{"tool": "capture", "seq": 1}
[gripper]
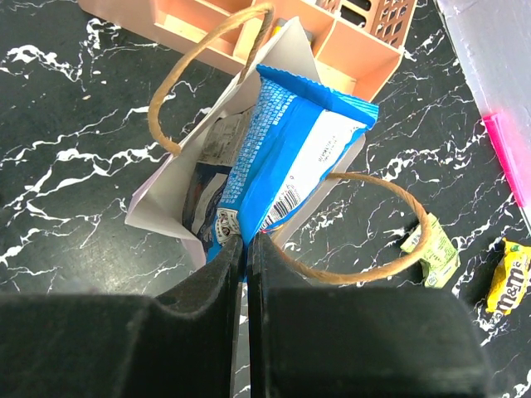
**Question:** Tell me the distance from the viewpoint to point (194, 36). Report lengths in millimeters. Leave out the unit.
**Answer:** 356

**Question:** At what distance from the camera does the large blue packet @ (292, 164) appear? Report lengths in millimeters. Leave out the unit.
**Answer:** 141

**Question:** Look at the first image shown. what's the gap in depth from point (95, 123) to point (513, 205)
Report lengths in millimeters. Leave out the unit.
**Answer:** 170

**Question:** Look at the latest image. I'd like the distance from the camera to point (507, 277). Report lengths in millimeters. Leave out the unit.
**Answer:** 474

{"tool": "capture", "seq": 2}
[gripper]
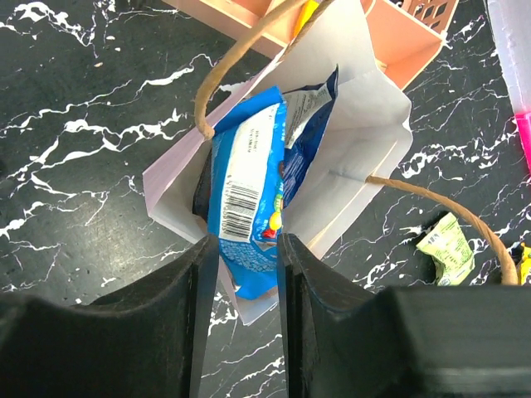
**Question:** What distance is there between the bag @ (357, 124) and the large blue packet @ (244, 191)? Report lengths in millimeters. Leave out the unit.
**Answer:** 94

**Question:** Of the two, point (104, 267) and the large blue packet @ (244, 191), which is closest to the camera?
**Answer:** large blue packet @ (244, 191)

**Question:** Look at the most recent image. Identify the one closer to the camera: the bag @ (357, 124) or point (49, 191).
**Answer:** bag @ (357, 124)

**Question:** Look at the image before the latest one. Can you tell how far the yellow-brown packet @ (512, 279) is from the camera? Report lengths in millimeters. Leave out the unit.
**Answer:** 474

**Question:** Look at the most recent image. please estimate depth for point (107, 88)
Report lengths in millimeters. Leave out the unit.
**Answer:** 319

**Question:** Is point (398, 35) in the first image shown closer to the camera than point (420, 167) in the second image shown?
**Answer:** yes

